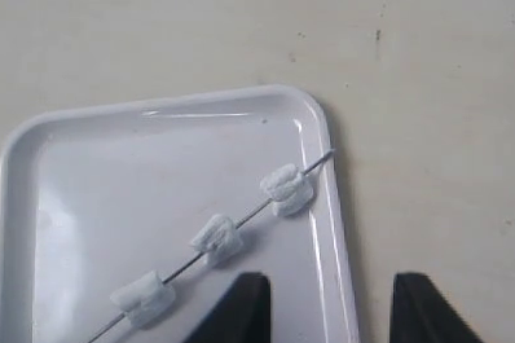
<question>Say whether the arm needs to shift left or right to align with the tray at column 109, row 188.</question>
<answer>Left</answer>
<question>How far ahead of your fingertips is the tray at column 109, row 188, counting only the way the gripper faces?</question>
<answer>Approximately 10.0 in</answer>
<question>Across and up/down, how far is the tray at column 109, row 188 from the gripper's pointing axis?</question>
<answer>Left 5.2 in, then down 3.4 in</answer>
